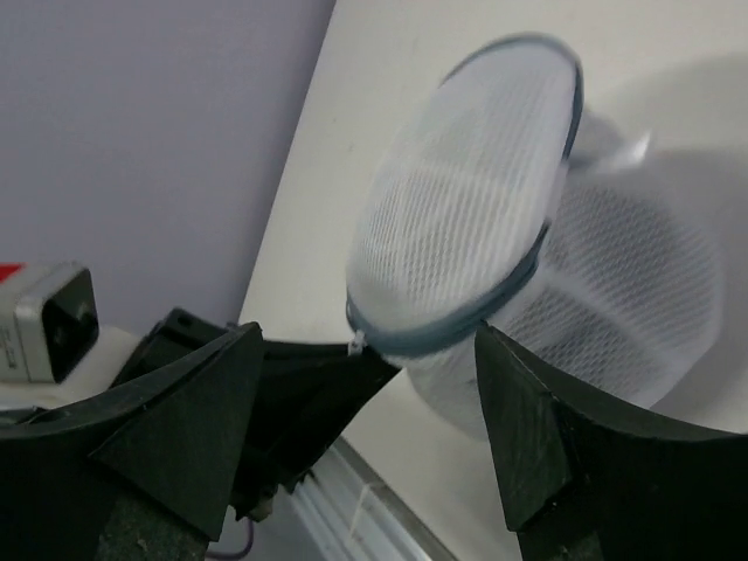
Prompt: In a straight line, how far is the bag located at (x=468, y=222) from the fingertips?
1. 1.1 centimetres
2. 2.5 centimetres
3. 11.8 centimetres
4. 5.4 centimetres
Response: 4

